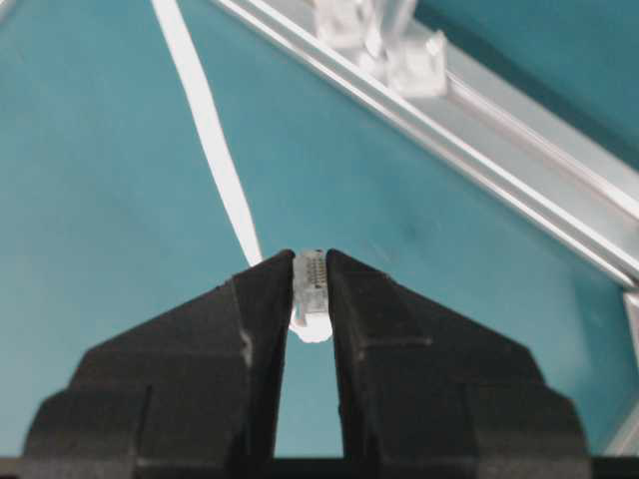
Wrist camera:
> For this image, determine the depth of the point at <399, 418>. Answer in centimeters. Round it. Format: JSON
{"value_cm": 7}
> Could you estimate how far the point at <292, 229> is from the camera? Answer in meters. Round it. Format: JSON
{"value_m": 0.26}
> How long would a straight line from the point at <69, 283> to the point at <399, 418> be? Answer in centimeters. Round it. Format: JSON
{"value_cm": 21}
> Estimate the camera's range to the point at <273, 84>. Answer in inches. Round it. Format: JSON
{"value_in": 10}
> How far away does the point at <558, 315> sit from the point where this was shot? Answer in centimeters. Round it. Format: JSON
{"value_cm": 26}
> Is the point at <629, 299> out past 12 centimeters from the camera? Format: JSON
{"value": true}
